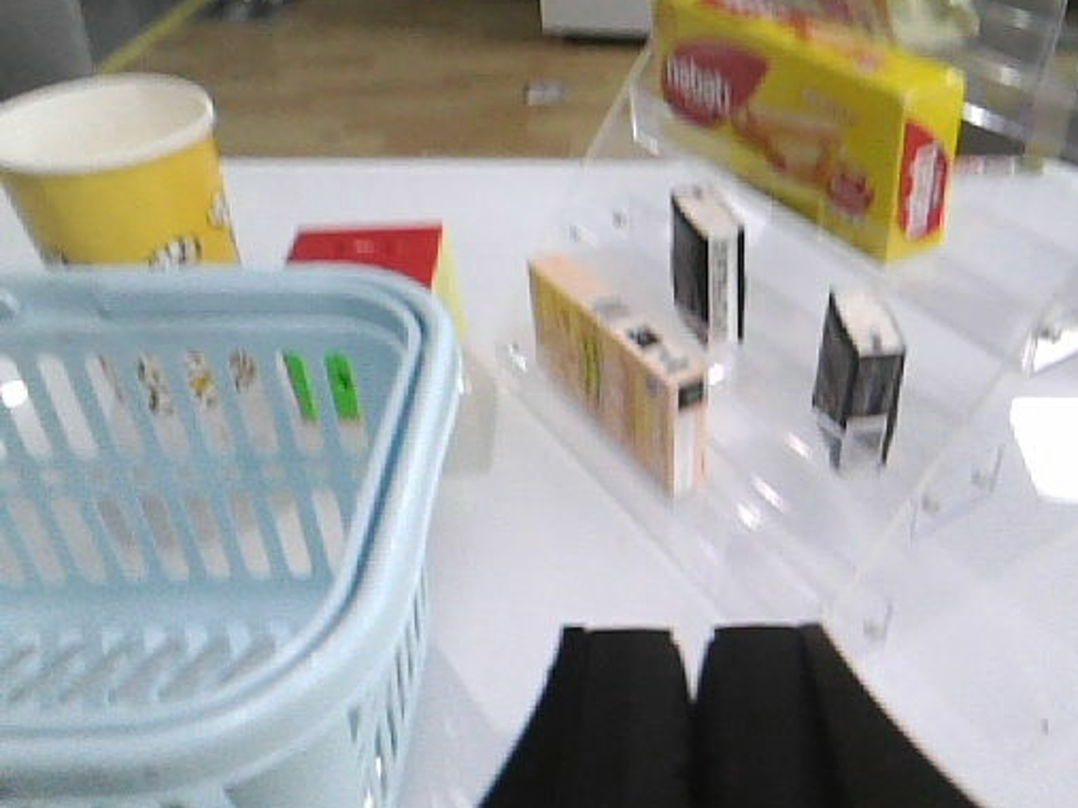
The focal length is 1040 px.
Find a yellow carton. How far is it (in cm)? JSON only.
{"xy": [823, 115], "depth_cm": 49.1}
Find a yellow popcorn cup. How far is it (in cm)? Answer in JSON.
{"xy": [111, 175], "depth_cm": 52.8}
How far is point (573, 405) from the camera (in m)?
0.645
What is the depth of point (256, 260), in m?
0.792
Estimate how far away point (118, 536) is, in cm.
49.6
